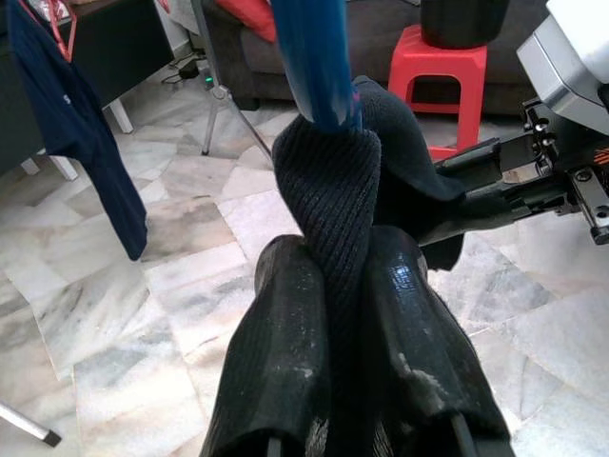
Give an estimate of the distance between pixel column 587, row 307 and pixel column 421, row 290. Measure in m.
1.177
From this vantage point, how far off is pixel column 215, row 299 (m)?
1.103
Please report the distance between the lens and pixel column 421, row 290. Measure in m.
0.067
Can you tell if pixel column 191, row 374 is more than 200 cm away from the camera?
No
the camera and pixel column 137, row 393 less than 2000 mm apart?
Yes
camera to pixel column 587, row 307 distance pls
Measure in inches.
39.1
